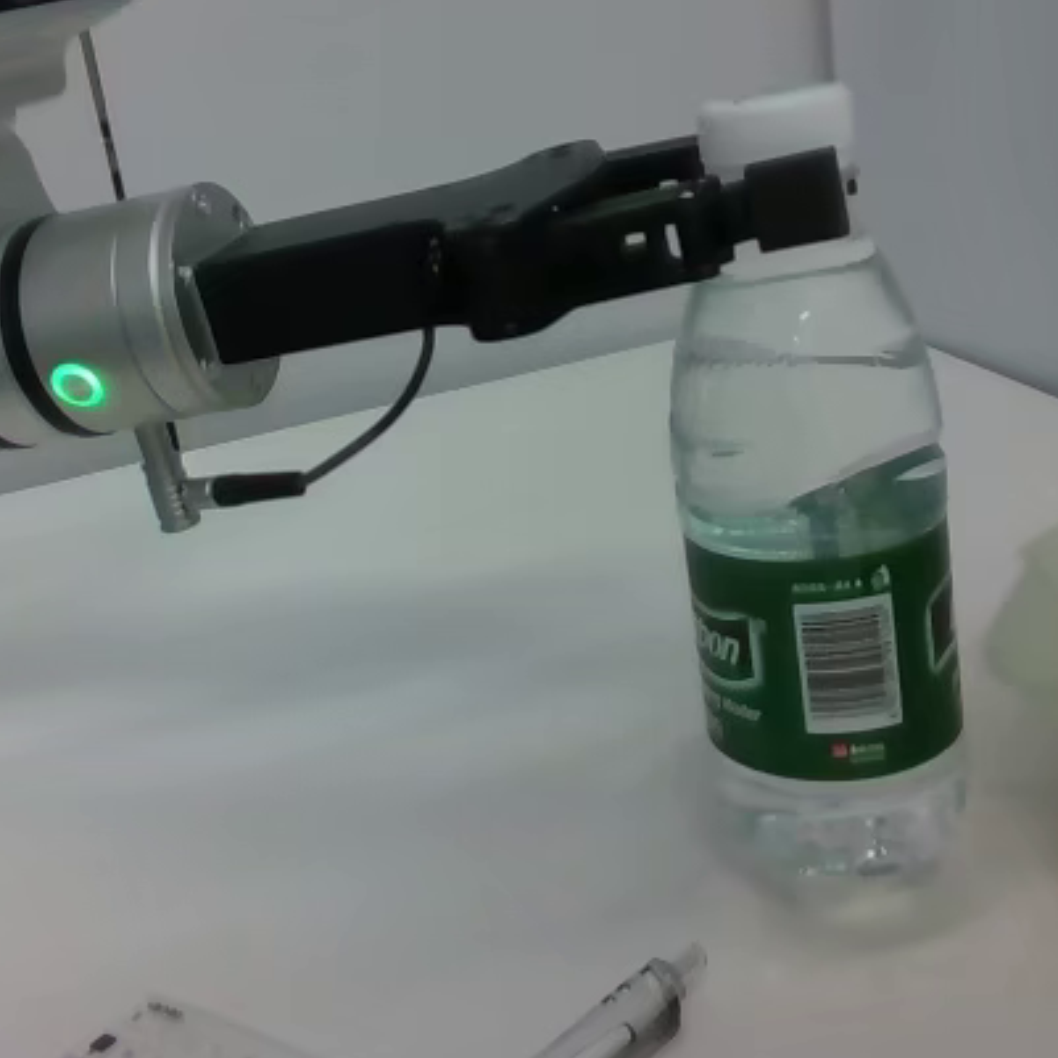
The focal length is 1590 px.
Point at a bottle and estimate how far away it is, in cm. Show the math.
Location: (806, 399)
Opposite edges: (792, 248), (842, 901)
Span in pixels = √((842 − 792)² + (901 − 248)²) = 655 px
True span ≈ 15.4 cm
Depth = focal length × true span ÷ span in pixels = 1590 × 15.4 ÷ 655 = 37.4 cm
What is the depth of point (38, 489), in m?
0.75
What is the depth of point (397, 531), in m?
0.65
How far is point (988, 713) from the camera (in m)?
0.46
